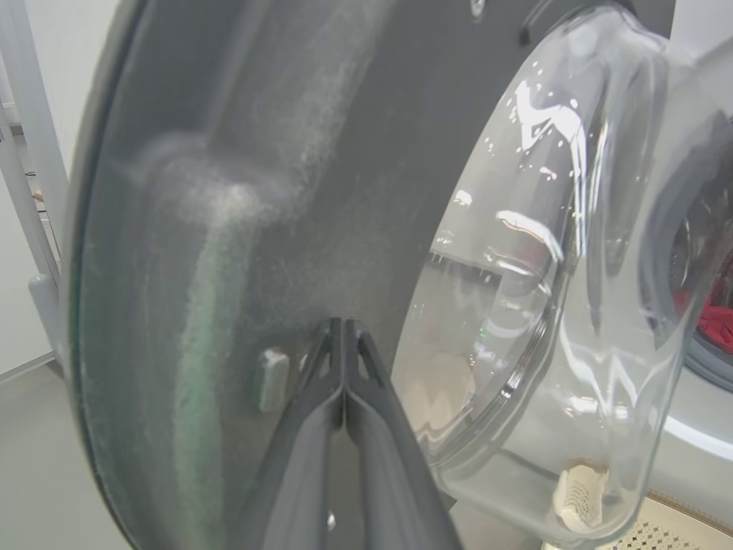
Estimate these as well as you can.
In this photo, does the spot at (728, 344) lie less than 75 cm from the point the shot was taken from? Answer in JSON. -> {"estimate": true}
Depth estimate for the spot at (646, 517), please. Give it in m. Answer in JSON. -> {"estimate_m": 0.443}
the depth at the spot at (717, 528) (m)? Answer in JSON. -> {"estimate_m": 0.418}
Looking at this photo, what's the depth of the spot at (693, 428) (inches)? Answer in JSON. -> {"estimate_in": 16.2}
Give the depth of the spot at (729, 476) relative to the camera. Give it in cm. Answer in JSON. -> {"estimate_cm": 39.5}
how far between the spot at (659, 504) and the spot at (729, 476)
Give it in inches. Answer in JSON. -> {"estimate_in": 3.2}
